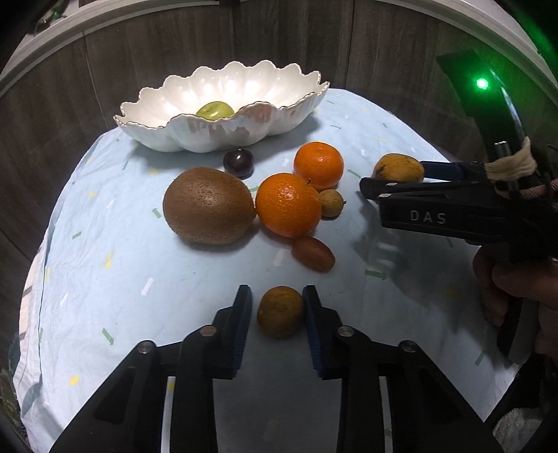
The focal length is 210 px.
> Would the red oval fruit seen at (313, 254) be too wide for fingers opened to 3.5 centimetres?
no
> What horizontal direction, left or right, takes the kiwi seen at (208, 205) to the red oval fruit seen at (313, 254) in this picture?
right
> Which way across the photo must the pale blue cloth seen at (115, 264) be dragged so that it reaches the red oval fruit seen at (313, 254)? Answer right or left.
right
> Horizontal position check: is the small tan fruit seen at (330, 203) right or left of the dark plum seen at (238, 162) in the image?
right
> To place the small brownish-orange fruit seen at (280, 312) at the kiwi seen at (208, 205), would a person move it down or up in the picture?
up
> quick one: in the image, would the small tan fruit seen at (330, 203) go down or up to get to the small brownish-orange fruit seen at (280, 312)?
down
> is the pale blue cloth seen at (115, 264) down or up from the dark plum seen at (238, 162) in the frame
down
> Looking from the dark plum seen at (238, 162) in the image, is the red oval fruit seen at (313, 254) up or down?
down
